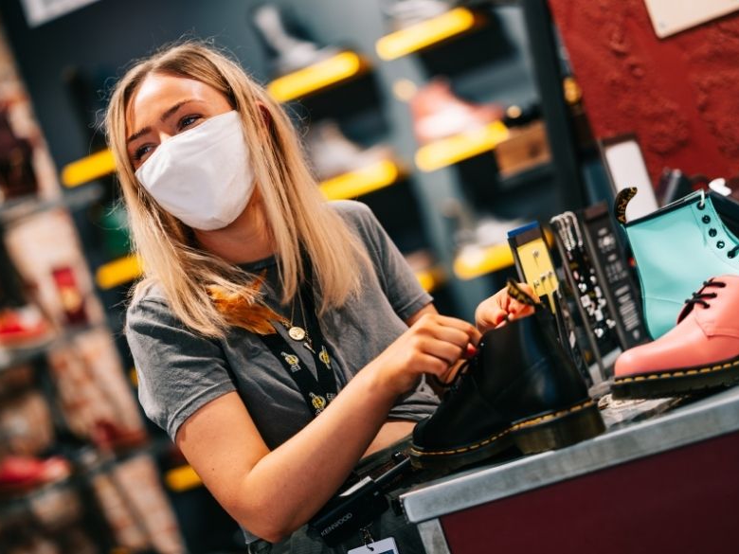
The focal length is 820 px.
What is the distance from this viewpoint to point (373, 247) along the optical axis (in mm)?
1747

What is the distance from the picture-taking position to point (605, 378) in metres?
1.55

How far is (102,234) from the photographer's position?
5.08m

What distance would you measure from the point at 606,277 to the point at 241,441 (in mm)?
804

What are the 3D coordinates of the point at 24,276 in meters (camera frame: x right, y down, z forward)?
(-2.08, -0.01, 5.00)

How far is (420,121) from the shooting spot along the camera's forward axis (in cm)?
444

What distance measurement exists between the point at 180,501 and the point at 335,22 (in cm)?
297

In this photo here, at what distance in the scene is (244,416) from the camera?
1.31 m

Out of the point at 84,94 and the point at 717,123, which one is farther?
the point at 84,94

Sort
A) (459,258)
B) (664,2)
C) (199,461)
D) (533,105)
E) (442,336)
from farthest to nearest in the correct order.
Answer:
(459,258)
(533,105)
(664,2)
(199,461)
(442,336)

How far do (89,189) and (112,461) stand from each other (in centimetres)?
159

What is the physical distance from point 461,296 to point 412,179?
715 mm

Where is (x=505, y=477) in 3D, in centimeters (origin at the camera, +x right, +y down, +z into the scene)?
(16, 24, 98)

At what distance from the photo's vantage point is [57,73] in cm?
515

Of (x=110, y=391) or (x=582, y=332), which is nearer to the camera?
(x=582, y=332)

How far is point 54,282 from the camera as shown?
490cm

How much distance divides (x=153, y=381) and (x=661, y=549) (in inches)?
32.1

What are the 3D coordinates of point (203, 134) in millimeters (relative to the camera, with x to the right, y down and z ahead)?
(-310, -267, 1538)

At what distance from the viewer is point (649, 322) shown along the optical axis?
134cm

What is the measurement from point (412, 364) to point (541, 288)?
435mm

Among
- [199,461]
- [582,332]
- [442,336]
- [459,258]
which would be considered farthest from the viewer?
[459,258]

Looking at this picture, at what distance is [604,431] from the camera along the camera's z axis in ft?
3.20

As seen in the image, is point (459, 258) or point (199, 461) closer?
point (199, 461)
